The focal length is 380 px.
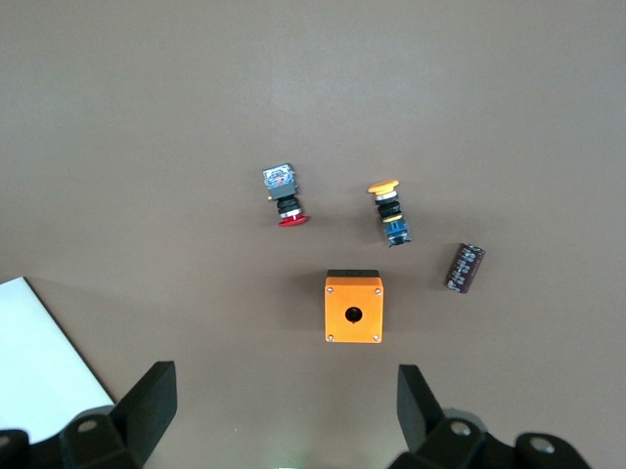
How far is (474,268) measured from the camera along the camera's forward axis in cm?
48.7

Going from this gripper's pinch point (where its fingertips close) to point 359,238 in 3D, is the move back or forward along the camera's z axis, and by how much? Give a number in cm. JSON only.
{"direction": "forward", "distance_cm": 35.3}

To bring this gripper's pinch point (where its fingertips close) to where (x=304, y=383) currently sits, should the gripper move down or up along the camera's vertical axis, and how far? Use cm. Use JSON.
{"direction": "down", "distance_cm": 16.8}

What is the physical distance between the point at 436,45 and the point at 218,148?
299mm

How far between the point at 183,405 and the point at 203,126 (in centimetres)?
43.9

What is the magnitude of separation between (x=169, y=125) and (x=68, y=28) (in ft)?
0.556

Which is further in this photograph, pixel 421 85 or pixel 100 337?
pixel 100 337

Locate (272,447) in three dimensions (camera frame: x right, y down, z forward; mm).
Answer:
(-71, 348, 619)

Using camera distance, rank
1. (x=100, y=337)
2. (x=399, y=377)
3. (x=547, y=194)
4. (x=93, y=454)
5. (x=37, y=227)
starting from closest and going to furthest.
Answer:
(x=93, y=454) → (x=399, y=377) → (x=547, y=194) → (x=37, y=227) → (x=100, y=337)

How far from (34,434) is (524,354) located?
2.256ft

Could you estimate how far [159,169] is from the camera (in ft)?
1.682

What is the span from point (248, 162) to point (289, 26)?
0.566 feet

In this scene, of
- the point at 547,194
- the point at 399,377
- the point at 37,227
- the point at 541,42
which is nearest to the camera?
the point at 399,377

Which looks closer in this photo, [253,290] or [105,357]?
[253,290]

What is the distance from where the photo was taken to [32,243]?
55.6 cm

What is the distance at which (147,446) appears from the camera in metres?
0.122

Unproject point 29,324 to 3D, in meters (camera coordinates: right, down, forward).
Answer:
(-0.424, 0.132, 0.556)

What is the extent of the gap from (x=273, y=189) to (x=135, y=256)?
23.8 cm

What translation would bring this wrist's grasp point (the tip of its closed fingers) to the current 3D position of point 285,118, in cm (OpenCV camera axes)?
(-2.8, -21.0, 32.0)

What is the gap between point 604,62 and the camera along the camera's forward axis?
1.443 feet

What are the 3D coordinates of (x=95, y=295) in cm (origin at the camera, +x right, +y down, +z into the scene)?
(-33.4, 9.1, 57.0)

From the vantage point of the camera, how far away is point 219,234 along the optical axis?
20.86 inches

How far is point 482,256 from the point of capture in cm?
48.7

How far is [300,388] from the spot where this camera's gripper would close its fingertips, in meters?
0.457

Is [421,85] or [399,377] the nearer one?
[399,377]

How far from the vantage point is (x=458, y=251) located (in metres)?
0.510

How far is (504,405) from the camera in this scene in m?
0.566
